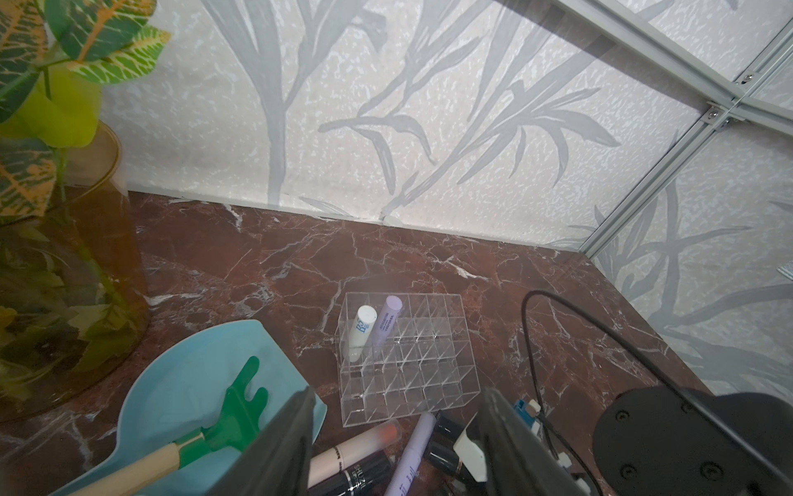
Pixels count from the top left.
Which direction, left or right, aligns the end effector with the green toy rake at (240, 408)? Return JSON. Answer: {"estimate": "left"}
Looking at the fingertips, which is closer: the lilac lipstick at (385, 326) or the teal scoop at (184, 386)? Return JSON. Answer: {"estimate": "lilac lipstick"}
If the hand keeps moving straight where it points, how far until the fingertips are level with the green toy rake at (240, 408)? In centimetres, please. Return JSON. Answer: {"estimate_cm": 9.4}
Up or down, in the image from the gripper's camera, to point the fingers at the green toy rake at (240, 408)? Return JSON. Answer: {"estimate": "down"}
